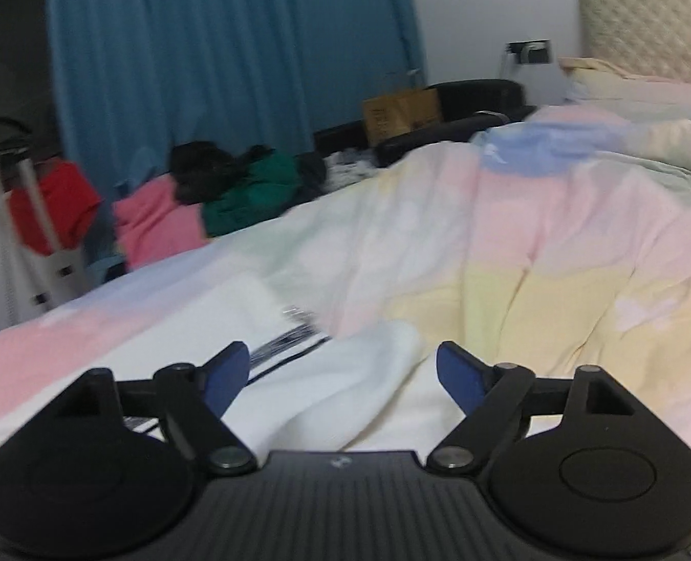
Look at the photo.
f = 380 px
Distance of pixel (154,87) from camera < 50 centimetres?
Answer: No.
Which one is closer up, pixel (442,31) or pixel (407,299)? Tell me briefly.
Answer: pixel (407,299)
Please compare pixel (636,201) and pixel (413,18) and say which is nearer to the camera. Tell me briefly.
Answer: Pixel (636,201) sits closer.
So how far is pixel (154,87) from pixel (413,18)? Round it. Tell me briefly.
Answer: About 122 centimetres.
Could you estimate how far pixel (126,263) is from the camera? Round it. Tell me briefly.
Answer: Pixel (126,263) sits about 105 centimetres away.
